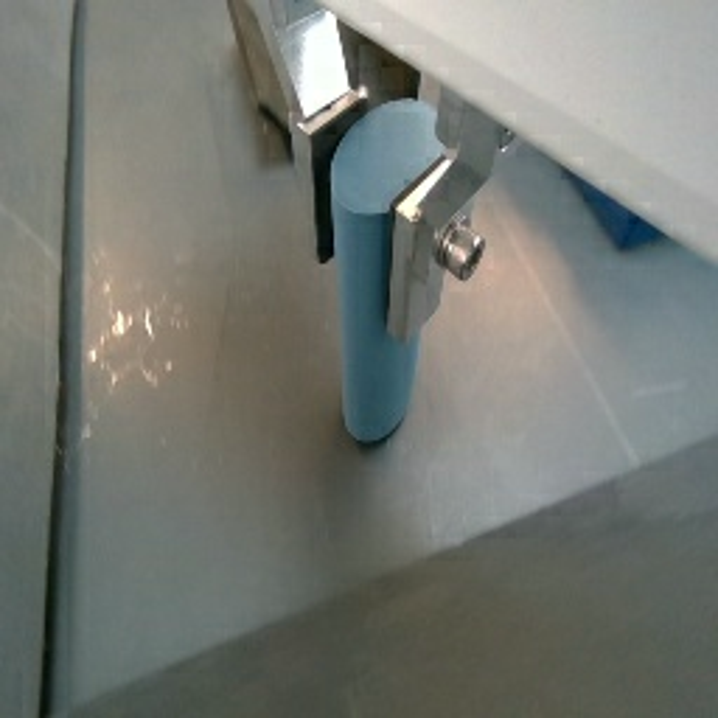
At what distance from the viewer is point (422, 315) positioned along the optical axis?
13.5 cm

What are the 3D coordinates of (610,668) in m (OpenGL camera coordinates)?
(0.067, -0.060, -0.111)

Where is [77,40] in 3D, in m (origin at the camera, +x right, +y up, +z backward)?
(-0.221, 0.193, -0.350)

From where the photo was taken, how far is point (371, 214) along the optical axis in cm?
11.6

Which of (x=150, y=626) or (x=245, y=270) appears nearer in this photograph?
(x=150, y=626)

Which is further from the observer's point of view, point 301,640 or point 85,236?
point 85,236

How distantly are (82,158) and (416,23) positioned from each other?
28.9cm

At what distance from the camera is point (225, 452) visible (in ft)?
0.659

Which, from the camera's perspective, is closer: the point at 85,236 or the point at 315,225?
the point at 315,225

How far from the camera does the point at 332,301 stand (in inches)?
9.35

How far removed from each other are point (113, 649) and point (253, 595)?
54mm

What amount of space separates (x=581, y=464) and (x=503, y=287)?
0.081 m

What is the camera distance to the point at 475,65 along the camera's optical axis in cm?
7.5

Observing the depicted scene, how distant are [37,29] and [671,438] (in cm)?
44.1

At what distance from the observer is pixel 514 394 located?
0.700 ft

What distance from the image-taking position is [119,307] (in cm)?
23.6

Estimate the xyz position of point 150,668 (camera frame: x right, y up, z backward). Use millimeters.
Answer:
(-76, -88, -164)

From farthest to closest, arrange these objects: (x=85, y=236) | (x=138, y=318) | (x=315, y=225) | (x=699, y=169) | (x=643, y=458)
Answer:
(x=85, y=236) → (x=138, y=318) → (x=643, y=458) → (x=315, y=225) → (x=699, y=169)

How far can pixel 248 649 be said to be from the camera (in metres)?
0.162

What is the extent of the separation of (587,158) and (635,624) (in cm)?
10.5

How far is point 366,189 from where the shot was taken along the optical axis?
0.119m

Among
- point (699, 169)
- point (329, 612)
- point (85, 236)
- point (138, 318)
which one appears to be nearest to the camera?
point (699, 169)

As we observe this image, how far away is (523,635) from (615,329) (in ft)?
0.504
